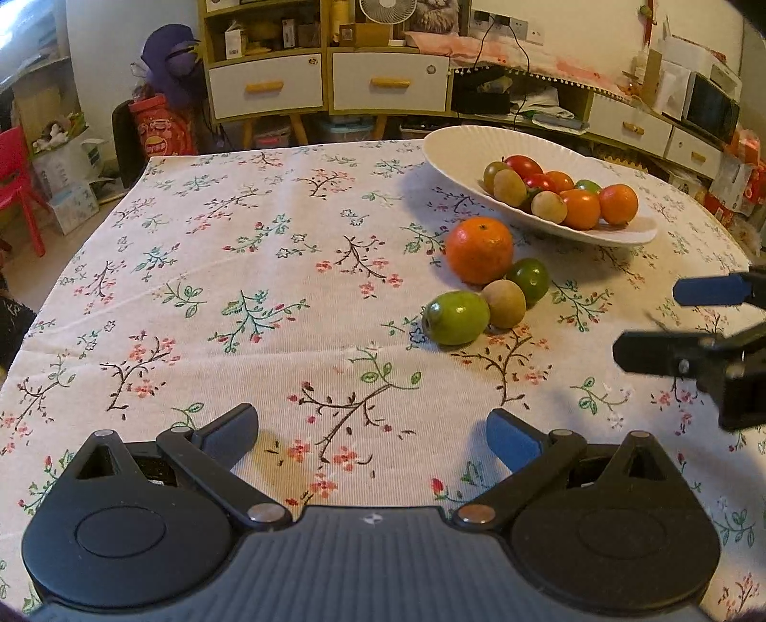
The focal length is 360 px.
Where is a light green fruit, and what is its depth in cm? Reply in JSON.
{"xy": [506, 301], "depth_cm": 18.0}
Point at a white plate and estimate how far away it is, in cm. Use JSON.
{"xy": [458, 152], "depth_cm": 28.8}
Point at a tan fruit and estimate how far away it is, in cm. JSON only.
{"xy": [509, 186], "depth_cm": 23.1}
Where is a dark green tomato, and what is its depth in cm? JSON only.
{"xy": [527, 273], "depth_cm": 19.1}
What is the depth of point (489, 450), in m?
0.143
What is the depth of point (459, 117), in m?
1.045
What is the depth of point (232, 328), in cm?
18.8
